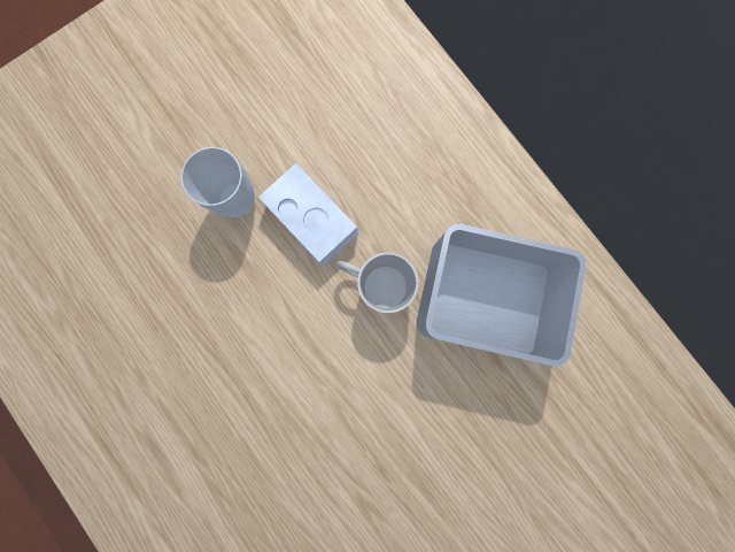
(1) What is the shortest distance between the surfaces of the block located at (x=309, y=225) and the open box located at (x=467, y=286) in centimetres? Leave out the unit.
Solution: 12.4
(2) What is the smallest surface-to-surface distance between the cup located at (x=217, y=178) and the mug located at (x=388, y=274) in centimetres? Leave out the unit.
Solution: 16.3
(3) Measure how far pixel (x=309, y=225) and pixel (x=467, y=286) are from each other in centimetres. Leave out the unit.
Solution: 27.0
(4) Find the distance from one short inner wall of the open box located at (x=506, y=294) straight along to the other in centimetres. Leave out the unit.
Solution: 18.2
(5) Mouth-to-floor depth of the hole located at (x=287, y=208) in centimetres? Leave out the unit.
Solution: 0.7
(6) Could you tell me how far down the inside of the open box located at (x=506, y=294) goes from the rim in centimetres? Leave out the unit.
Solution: 10.7
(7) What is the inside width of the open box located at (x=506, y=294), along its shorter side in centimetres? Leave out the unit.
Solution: 14.6
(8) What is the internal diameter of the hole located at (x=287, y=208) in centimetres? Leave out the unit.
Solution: 3.1
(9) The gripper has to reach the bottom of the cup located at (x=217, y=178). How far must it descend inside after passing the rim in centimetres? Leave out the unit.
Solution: 11.7
